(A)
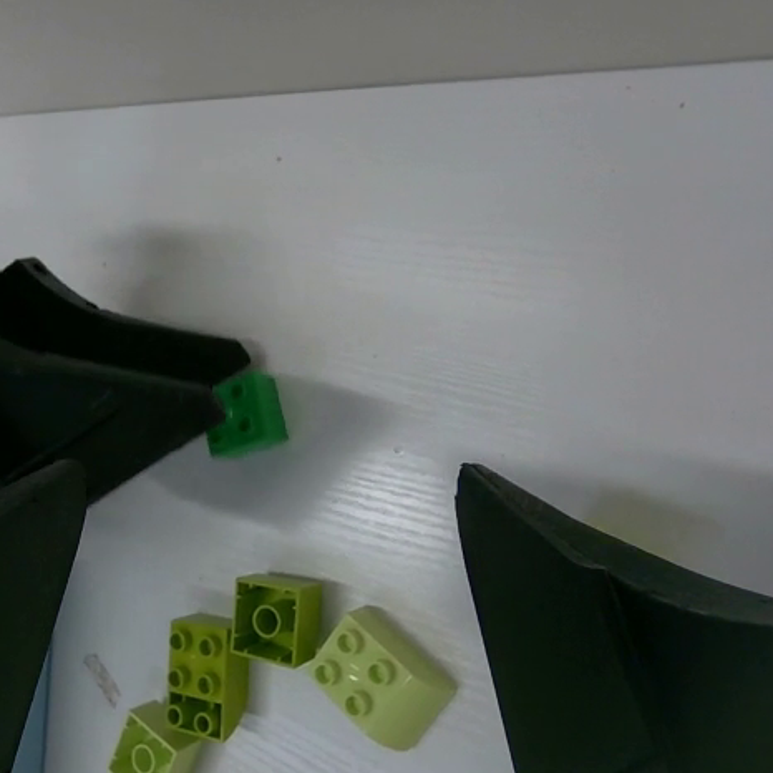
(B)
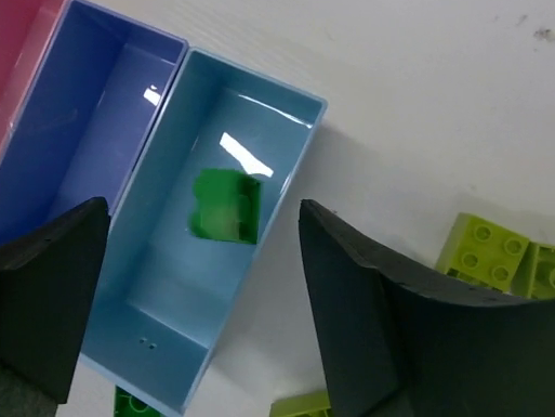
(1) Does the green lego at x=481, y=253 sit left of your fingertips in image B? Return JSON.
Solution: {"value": false}
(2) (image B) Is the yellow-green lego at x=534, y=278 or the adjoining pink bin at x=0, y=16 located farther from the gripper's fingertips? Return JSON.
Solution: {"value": "adjoining pink bin"}
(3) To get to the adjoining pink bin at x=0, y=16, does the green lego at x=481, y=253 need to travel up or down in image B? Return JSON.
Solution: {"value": "up"}
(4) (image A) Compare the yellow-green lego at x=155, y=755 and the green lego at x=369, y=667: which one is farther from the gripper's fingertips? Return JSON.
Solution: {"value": "yellow-green lego"}
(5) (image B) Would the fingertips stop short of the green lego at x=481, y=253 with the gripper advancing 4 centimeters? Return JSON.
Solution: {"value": false}
